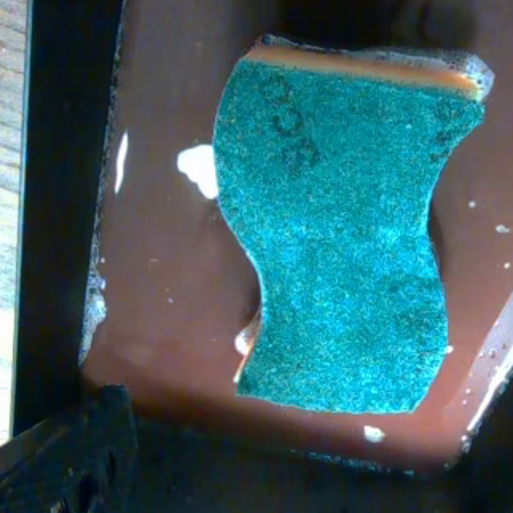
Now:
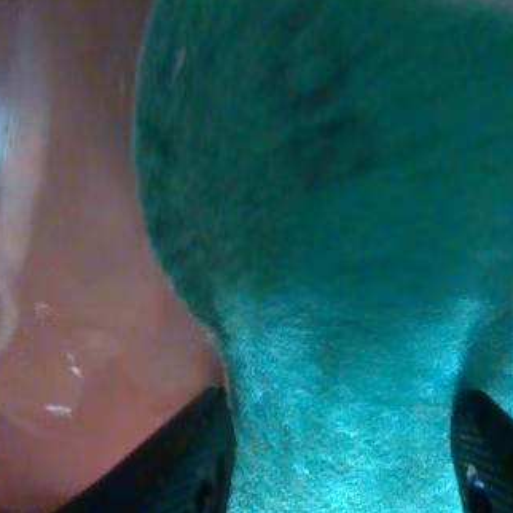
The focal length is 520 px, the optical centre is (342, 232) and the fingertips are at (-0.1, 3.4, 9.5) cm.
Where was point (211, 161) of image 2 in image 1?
[246, 164]
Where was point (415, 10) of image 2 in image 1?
[332, 90]
